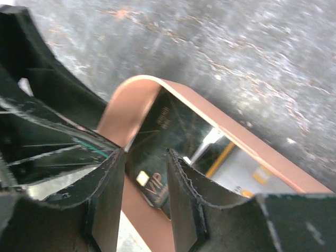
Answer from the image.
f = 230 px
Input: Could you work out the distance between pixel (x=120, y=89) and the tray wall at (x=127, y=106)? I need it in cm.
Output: 1.9cm
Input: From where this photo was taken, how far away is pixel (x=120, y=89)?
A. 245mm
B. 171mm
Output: B
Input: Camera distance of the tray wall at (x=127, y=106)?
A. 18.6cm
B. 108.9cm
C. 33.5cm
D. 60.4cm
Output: A
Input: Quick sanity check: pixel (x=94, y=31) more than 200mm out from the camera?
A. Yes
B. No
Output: A
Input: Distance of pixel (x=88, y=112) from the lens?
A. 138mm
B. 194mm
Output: B
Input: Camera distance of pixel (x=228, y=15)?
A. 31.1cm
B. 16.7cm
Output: B
